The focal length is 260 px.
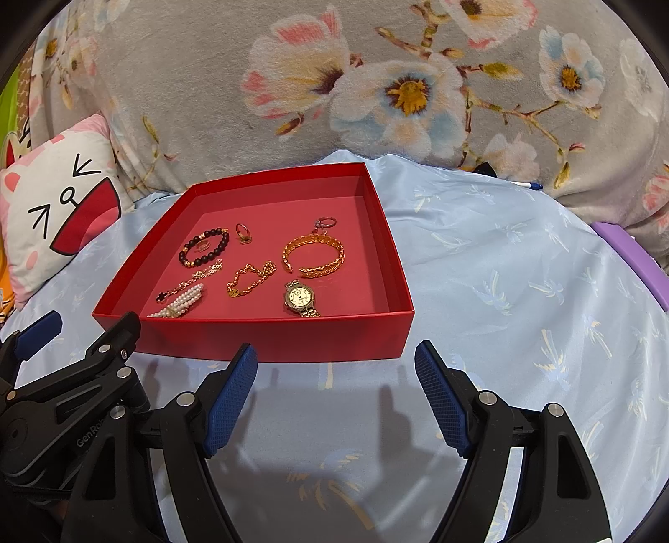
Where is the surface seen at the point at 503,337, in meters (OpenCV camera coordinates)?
(0.129, 0.044, 0.167)

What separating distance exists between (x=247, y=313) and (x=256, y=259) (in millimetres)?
69

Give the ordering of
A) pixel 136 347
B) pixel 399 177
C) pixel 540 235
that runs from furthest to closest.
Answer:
pixel 399 177 > pixel 540 235 > pixel 136 347

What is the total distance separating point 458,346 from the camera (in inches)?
6.57

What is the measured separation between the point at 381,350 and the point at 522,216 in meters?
0.276

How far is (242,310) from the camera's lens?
0.668 feet

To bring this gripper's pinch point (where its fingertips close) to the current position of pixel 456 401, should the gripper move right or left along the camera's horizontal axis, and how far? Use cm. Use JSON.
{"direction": "right", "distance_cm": 3.7}

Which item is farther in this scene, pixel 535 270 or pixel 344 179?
pixel 344 179

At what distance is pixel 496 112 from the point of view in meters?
0.297

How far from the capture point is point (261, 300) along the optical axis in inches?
8.30

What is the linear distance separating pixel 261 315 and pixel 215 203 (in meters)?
0.220

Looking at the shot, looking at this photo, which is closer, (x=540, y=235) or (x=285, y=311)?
(x=285, y=311)

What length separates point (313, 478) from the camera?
107 millimetres

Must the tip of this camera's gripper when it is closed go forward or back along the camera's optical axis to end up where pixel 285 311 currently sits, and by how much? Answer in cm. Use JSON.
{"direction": "forward", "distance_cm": 7.2}

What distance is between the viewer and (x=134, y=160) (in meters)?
0.400

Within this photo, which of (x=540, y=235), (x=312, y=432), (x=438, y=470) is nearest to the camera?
(x=438, y=470)

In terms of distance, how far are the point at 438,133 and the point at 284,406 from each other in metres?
0.433

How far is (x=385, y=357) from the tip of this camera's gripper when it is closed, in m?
0.047

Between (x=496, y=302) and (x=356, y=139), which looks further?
(x=356, y=139)

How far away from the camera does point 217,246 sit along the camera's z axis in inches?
10.75

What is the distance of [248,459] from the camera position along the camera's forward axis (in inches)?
4.46

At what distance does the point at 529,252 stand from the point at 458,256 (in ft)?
0.331

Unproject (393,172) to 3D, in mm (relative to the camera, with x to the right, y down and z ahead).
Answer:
(83, -158, 350)

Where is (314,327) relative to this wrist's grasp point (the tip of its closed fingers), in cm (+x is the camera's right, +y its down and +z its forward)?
(-1.3, -1.2, 0.7)

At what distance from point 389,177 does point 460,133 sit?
165mm

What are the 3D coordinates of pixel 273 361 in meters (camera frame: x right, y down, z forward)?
(-0.042, 0.054, 0.163)

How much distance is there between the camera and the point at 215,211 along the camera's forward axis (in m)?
0.336
